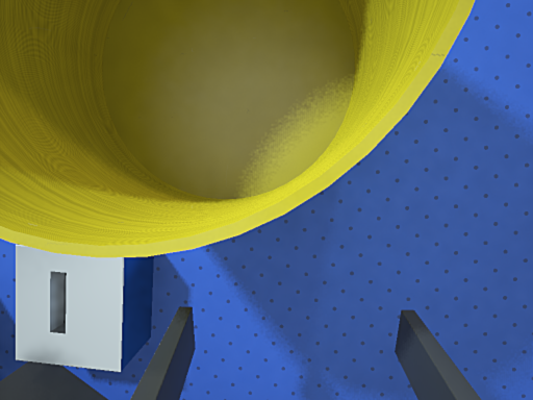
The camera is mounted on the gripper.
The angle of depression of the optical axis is 84 deg.
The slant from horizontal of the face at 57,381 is 90 deg.
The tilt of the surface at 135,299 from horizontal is 90 deg.
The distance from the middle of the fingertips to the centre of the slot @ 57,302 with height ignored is 123 mm.
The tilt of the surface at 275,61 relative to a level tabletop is 0 deg.
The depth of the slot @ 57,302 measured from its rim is 10 mm.
